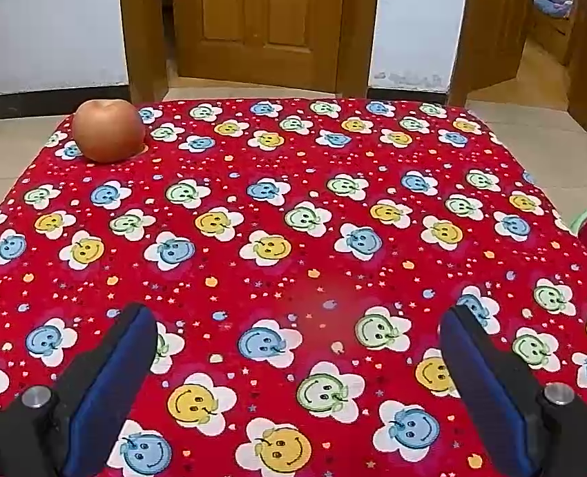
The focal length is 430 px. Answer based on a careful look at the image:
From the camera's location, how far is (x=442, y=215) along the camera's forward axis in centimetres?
35.7

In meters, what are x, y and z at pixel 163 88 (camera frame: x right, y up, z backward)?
(-0.588, 0.664, -1.753)

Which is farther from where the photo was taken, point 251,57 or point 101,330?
point 251,57

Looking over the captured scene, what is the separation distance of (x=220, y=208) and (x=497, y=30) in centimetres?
210.9

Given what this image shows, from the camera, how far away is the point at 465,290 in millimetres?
293

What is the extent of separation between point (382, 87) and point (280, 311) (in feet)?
5.054

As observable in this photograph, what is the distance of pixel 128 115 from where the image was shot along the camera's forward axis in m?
0.393

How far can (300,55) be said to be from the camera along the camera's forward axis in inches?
68.17

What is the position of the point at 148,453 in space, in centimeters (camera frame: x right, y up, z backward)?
(-7.8, -11.7, -19.9)

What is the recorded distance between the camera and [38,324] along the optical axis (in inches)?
9.97

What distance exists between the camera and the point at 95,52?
146.7 cm

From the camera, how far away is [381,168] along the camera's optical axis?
40.9 centimetres

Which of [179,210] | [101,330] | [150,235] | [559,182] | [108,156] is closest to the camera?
[101,330]

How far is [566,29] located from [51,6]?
3412 millimetres

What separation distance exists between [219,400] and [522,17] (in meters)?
2.513

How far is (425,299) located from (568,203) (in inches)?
53.89

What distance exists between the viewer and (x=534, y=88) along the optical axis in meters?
2.109

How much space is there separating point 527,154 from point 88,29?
1.859 m

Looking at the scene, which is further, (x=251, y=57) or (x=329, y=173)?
(x=251, y=57)

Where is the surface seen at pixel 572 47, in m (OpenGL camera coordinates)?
(2.094, 1.370, -2.432)

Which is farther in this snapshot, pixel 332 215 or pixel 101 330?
pixel 332 215

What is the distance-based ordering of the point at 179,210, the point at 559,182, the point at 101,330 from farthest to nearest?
the point at 559,182 > the point at 179,210 > the point at 101,330

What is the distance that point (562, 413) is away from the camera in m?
0.067
